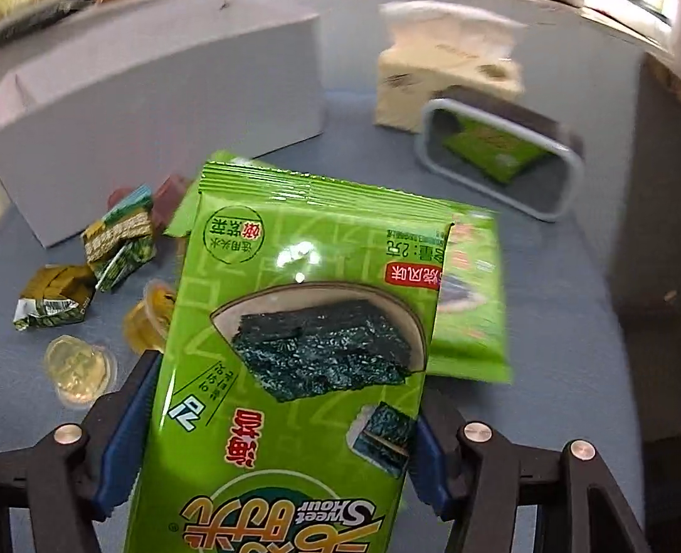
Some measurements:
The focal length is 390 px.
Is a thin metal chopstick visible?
nope

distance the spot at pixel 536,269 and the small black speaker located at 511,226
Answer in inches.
no small black speaker visible

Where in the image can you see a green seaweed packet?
283,388

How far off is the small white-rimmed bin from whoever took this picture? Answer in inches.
approx. 10.9 inches

